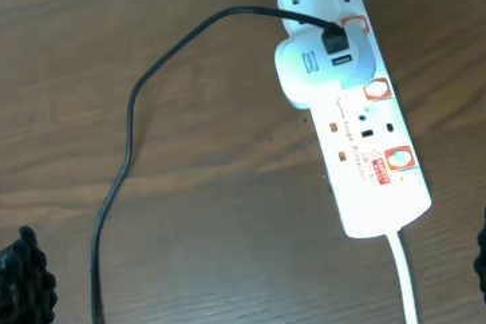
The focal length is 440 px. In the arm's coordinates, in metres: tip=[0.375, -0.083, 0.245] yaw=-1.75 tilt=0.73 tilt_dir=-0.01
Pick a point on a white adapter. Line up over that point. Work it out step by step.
White adapter: pixel (338, 85)
Spot straight below the gripper: (299, 241)
Error right in the image ≈ 0.032 m
Error up in the image ≈ 0.105 m
Image right, in the arm's axes = (cos(yaw), sin(yaw)) = (cos(-1.75), sin(-1.75)) = (-0.178, -0.984)
Image up, in the arm's axes = (-sin(yaw), cos(yaw)) = (0.984, -0.178)
Move = error right * image right + error up * image up = 0.032 * (-0.178, -0.984) + 0.105 * (0.984, -0.178) = (0.098, -0.050) m
Goal = tip + move = (0.375, -0.083) + (0.098, -0.050) = (0.473, -0.133) m
Distance to move = sqrt(0.098^2 + (-0.050)^2) = 0.110 m
Lined up already (within 0.02 m)? 0.110 >= 0.02, so no
